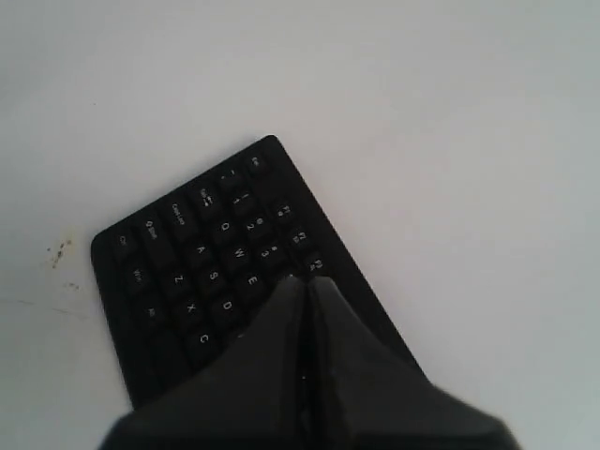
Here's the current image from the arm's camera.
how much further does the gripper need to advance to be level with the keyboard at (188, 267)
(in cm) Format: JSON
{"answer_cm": 14.2}
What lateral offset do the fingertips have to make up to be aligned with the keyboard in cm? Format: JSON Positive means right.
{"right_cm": -6.5}
